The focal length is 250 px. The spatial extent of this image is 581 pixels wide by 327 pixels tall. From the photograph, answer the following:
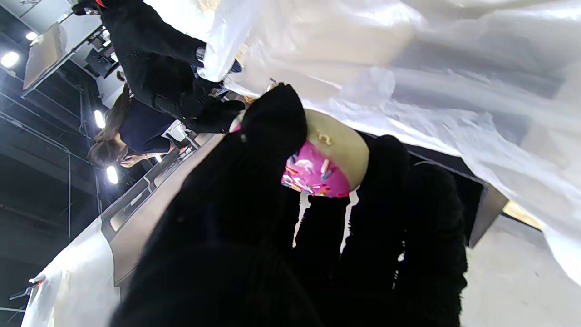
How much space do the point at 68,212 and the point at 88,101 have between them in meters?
2.759

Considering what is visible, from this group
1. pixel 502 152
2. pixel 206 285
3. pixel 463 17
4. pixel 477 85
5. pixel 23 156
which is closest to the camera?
pixel 206 285

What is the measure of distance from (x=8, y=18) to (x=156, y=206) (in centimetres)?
567.1

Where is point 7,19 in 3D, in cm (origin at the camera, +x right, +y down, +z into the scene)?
(-457.1, -240.1, 390.3)

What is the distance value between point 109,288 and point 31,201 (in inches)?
125.87

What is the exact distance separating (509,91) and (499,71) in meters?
0.025

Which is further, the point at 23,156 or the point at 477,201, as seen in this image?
the point at 23,156

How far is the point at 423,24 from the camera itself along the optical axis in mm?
271

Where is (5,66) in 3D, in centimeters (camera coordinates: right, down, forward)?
(-445.7, -158.2, 380.4)

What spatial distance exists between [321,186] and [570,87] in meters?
0.210

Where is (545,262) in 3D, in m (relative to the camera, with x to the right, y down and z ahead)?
(0.423, 0.156, 0.398)

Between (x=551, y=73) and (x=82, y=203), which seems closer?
(x=551, y=73)

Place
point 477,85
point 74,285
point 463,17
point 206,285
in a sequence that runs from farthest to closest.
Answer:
point 74,285 → point 463,17 → point 477,85 → point 206,285

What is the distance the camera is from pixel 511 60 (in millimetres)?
206

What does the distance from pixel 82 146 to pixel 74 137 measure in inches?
7.71

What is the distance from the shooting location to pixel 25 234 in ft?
8.433

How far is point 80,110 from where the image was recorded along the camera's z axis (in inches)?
186.20

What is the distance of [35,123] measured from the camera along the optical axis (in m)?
3.738

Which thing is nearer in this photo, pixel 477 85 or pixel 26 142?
pixel 477 85

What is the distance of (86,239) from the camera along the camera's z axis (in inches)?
40.71

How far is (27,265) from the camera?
7.804 ft

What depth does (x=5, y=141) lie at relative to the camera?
10.232 ft

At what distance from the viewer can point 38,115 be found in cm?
386.9
